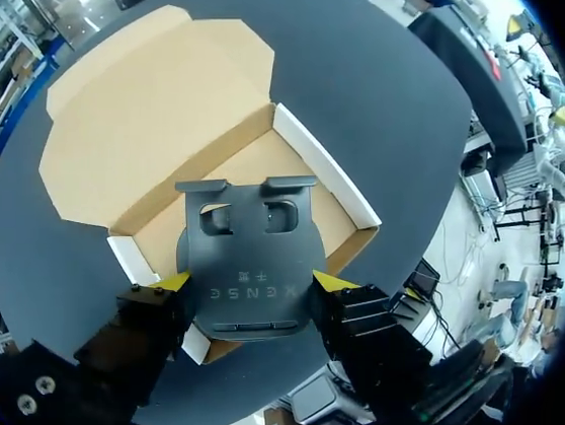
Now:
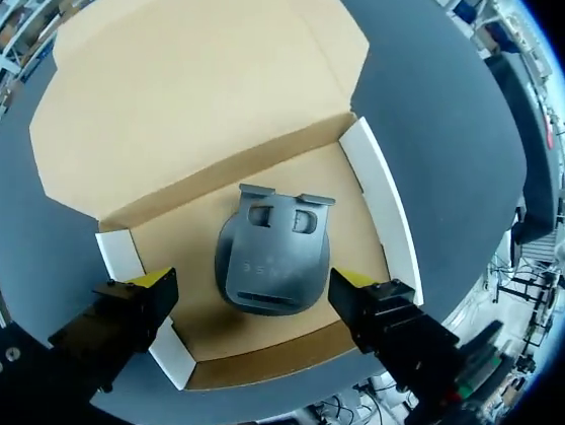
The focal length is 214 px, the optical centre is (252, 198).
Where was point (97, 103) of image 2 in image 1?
[85, 148]
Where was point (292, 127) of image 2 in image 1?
[231, 125]
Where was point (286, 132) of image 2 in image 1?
[227, 130]
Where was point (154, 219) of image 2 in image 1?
[150, 224]
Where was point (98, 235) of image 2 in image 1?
[110, 239]
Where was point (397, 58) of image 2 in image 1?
[311, 50]
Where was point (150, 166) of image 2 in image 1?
[141, 178]
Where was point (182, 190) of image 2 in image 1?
[167, 190]
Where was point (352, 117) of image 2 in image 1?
[273, 106]
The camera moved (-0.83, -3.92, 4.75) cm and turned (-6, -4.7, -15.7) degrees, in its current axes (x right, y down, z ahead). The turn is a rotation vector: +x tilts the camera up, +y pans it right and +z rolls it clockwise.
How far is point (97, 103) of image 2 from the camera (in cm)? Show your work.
Match in image 1: (85, 148)
Lens distortion: too large to triangulate
Estimated depth: about 15.4 cm
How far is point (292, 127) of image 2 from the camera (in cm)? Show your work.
Match in image 1: (231, 125)
Lens distortion: small
With the camera's turn undone = (231, 125) rotated by (6, 4.7, 15.7) degrees = (272, 99)
Shift in y = 99 - 127 = -28 px
Pixels from centre = 99 - 198 = -99 px
Depth = (focal length * move down - pixels from centre * move ahead) / shift = (214 * (-3.92) - (-99) * 4.75) / (-28) = (-838.88 - (-470.25)) / (-28) = -368.63 / (-28) = 13.2 cm
